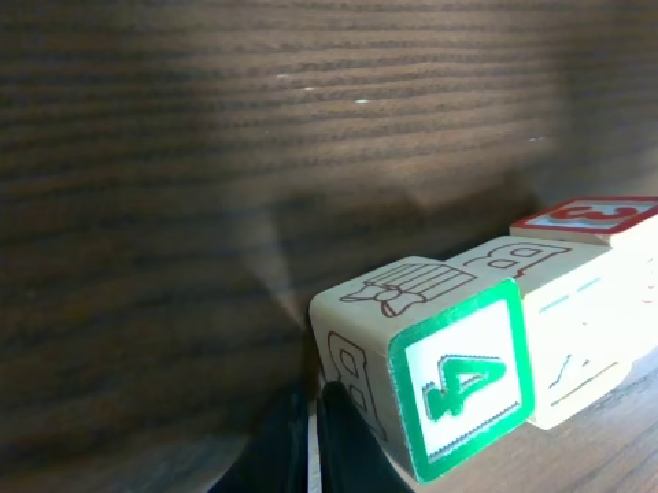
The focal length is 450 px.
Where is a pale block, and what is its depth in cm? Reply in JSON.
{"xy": [417, 326], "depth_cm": 7.5}
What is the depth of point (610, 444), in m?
0.16
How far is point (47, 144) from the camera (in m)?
0.07
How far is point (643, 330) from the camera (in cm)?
10.2
